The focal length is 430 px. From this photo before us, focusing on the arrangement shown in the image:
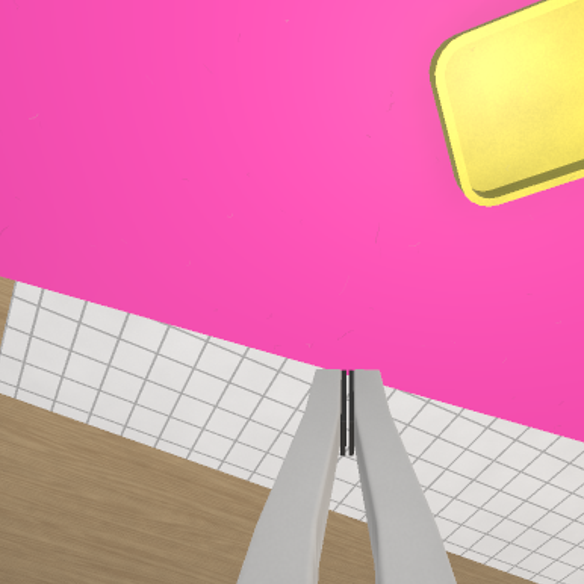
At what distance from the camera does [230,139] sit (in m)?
0.17

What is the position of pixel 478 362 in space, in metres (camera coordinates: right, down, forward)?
(0.096, 0.035, 0.214)

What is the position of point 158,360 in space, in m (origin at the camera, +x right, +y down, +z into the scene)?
(-0.068, 0.035, 0.238)

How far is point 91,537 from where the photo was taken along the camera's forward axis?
1778 mm

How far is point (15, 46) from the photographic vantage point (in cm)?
16.3

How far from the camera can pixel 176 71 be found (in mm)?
160

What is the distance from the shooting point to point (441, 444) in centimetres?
24.9

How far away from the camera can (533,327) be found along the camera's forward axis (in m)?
0.20

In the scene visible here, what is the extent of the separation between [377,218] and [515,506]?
0.713 ft

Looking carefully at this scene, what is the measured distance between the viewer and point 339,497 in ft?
0.93

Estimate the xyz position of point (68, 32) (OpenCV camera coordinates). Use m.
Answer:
(-0.079, -0.093, 0.158)

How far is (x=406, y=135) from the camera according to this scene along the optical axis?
0.16m

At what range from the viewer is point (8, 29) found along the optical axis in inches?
6.30
